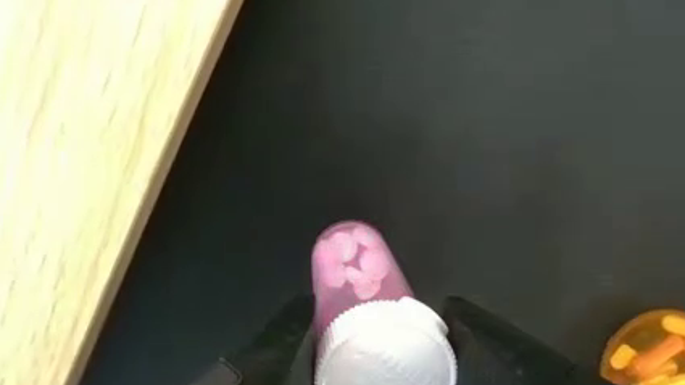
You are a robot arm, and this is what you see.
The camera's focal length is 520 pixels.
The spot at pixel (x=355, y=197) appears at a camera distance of 14.9 centimetres.
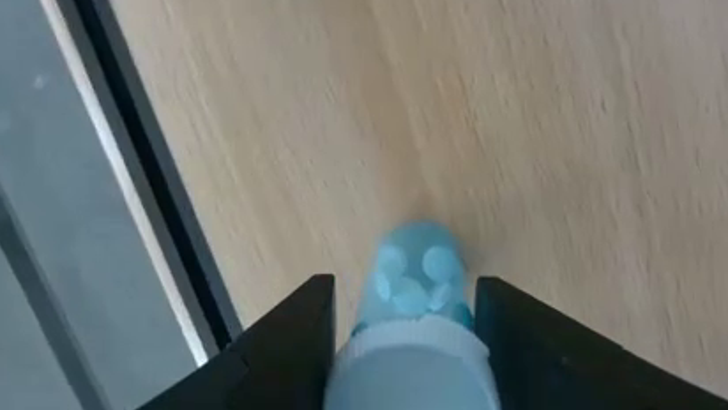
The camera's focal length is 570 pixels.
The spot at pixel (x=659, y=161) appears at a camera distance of 11.9 centimetres.
